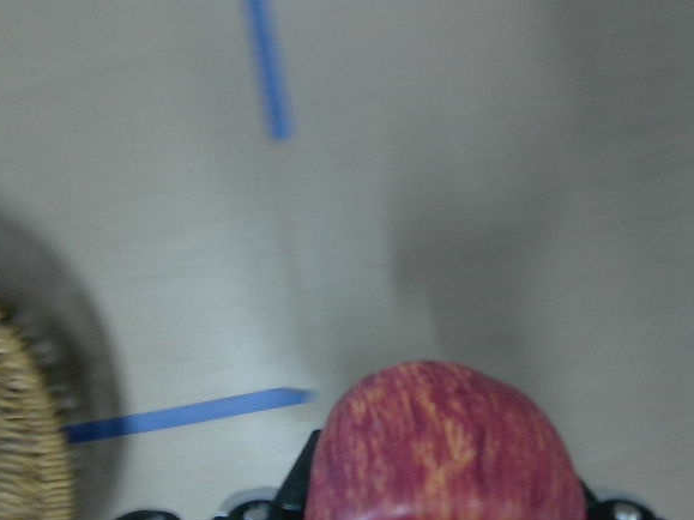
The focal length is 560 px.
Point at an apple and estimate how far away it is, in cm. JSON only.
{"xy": [441, 469], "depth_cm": 10.2}
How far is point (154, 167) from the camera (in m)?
0.260
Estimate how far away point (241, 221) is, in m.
0.261
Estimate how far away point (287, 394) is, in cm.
27.3
